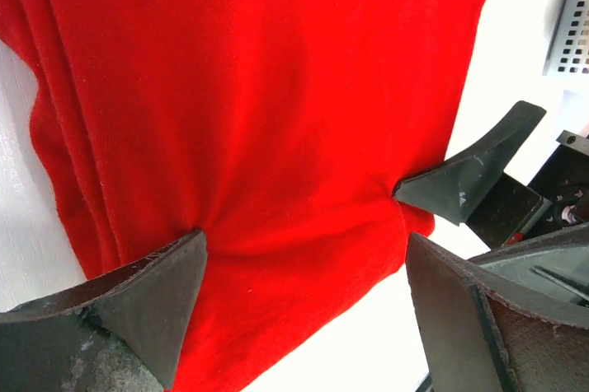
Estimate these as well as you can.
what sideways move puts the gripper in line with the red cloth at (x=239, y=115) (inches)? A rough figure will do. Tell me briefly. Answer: From here, 1 inch left.
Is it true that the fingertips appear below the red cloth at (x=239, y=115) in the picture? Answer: Yes.
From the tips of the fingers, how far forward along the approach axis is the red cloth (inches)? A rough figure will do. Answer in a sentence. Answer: The red cloth is 1 inch ahead.
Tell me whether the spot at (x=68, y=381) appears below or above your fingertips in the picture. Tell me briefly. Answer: In the picture, the spot at (x=68, y=381) is below the fingertips.
